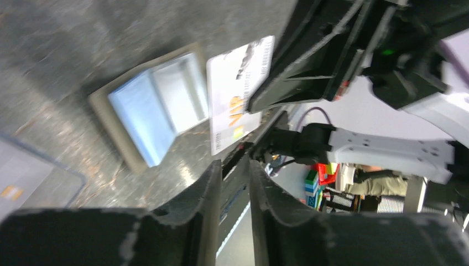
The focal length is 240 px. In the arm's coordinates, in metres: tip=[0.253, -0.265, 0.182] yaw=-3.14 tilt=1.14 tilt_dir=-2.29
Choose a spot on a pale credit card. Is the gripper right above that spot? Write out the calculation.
Pale credit card: pixel (238, 68)
Going straight down, the gripper lands at: (98, 139)
Error right in the image ≈ 0.009 m
Error up in the image ≈ 0.058 m
Image right, in the arm's axes = (cos(yaw), sin(yaw)) = (cos(-3.14), sin(-3.14)) = (-1.000, -0.002)
Image up, in the arm's axes = (-sin(yaw), cos(yaw)) = (0.002, -1.000)
Move = error right × image right + error up × image up = 0.009 × (-1.000, -0.002) + 0.058 × (0.002, -1.000) = (-0.009, -0.058) m
Goal = tip + move = (0.253, -0.265) + (-0.009, -0.058) = (0.244, -0.323) m
Distance to move = √((-0.009)² + (-0.058)²) = 0.059 m
Lined up (within 0.02 m)? 0.059 ≥ 0.02, so no
